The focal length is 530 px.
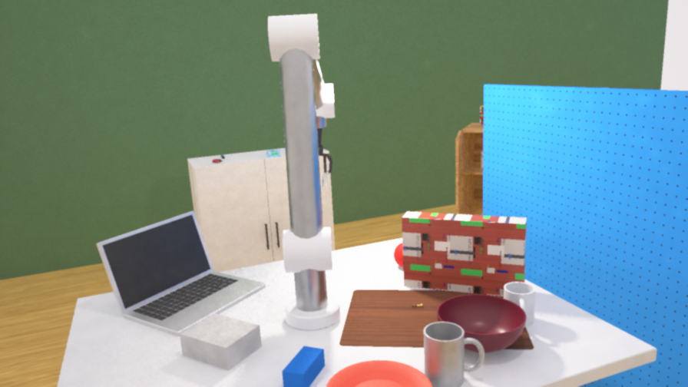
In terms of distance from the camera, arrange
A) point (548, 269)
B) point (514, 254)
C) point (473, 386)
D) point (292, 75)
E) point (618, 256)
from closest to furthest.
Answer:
1. point (473, 386)
2. point (292, 75)
3. point (514, 254)
4. point (618, 256)
5. point (548, 269)

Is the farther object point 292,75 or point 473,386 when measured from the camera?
point 292,75

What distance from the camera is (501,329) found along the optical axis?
114.4cm

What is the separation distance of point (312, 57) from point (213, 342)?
651 mm

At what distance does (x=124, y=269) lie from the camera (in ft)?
4.421

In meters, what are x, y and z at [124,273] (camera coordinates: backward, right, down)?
(-1.347, -0.554, 0.203)

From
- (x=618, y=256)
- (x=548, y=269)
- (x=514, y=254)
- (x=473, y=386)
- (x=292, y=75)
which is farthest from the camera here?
(x=548, y=269)

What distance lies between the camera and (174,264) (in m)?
1.468

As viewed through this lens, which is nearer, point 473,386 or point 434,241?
point 473,386

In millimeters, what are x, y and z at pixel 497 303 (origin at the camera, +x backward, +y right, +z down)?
(-1173, 339, 243)

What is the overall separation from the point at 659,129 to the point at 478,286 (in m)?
0.554

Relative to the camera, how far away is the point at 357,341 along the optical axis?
1.155 meters

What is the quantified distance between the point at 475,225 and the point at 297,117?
1.671ft

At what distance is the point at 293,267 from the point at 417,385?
1.247 feet

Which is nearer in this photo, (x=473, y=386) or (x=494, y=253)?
(x=473, y=386)

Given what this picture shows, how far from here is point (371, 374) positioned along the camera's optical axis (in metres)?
1.016

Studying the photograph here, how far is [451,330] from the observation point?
101.1 centimetres

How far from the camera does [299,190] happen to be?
1.187 metres

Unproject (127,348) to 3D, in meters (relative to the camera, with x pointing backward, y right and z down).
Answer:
(-1.181, -0.479, 0.343)

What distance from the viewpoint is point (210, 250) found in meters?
2.869

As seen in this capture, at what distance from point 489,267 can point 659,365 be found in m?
0.477

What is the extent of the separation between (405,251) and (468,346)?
38.0cm

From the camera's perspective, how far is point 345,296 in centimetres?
138.1
